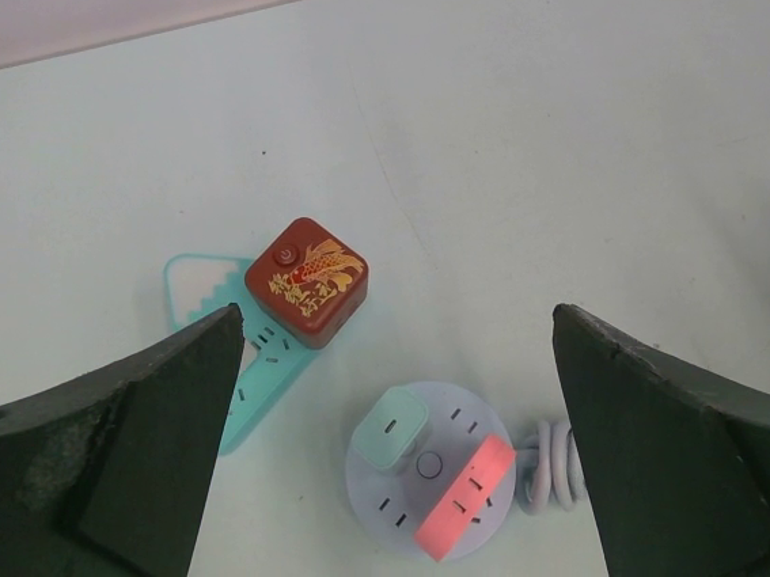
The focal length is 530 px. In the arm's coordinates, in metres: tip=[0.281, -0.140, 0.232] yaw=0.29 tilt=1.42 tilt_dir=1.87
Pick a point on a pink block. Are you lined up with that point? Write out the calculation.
Pink block: pixel (474, 485)
Where the gripper would land if lowered straight down: (419, 434)
Error right in the picture: about 0.026 m
Error up in the picture: about -0.028 m
Picture right, in the arm's axes = (cos(yaw), sin(yaw)) = (cos(0.29), sin(0.29)) = (0.958, 0.286)
Picture up, in the arm's axes = (-sin(yaw), cos(yaw)) = (-0.286, 0.958)
Move = error right * picture right + error up * picture up = 0.026 * (0.958, 0.286) + (-0.028) * (-0.286, 0.958) = (0.033, -0.019) m
Target = tip + move = (0.281, -0.140) + (0.033, -0.019) = (0.314, -0.159) m
Distance to move = sqrt(0.033^2 + (-0.019)^2) = 0.038 m
Lined up (within 0.02 m)? 0.038 >= 0.02, so no
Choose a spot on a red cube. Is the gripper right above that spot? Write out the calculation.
Red cube: pixel (308, 278)
Where the gripper would land if lowered straight down: (419, 434)
Error right in the picture: about -0.061 m
Error up in the picture: about 0.083 m
Picture right, in the arm's axes = (cos(yaw), sin(yaw)) = (cos(0.29), sin(0.29)) = (0.958, 0.286)
Picture up, in the arm's axes = (-sin(yaw), cos(yaw)) = (-0.286, 0.958)
Move = error right * picture right + error up * picture up = -0.061 * (0.958, 0.286) + 0.083 * (-0.286, 0.958) = (-0.082, 0.062) m
Target = tip + move = (0.281, -0.140) + (-0.082, 0.062) = (0.199, -0.078) m
Distance to move = sqrt((-0.082)^2 + 0.062^2) = 0.103 m
Lined up (within 0.02 m)? 0.103 >= 0.02, so no
